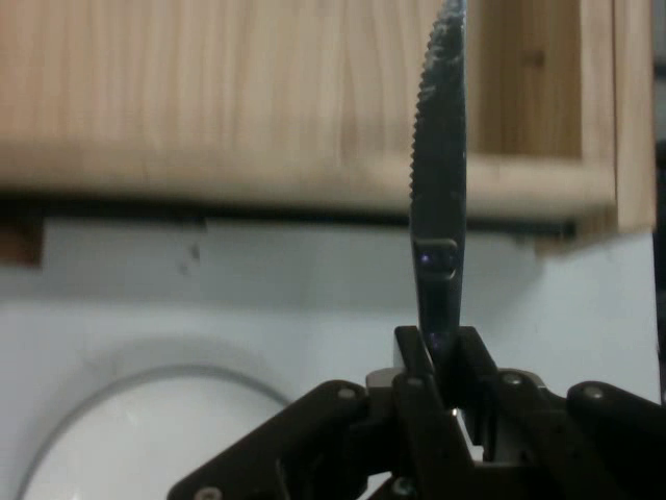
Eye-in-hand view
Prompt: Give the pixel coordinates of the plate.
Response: (134, 427)

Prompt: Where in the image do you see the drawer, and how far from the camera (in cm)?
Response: (313, 177), 27.2 cm

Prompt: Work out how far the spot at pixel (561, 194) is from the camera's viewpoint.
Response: Approx. 26.9 cm

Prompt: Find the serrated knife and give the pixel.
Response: (440, 188)

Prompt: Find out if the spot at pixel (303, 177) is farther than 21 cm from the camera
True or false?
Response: True

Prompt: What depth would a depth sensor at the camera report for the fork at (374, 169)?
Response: Not in this picture

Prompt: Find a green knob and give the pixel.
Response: Not in this picture

